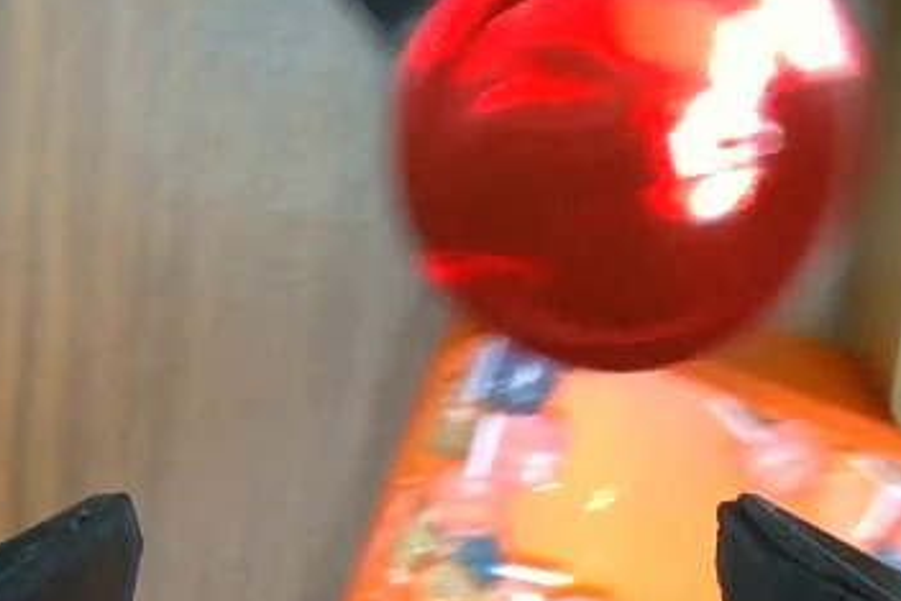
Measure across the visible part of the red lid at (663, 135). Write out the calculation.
Real size ≈ 5.9 cm
Opposite edges: (398, 135), (858, 135)
Apparent size = 858 - 398 = 460 px
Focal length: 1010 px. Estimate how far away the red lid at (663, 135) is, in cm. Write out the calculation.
Distance from the camera = focal length · real size / apparent size = 1010 · 5.9 / 460 = 13.0 cm
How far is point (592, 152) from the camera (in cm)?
13.0
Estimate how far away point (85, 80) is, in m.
0.271
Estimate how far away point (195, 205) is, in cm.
28.1
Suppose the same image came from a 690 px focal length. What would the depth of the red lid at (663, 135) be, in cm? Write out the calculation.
Distance from the camera = focal length · real size / apparent size = 690 · 5.9 / 460 = 8.9 cm
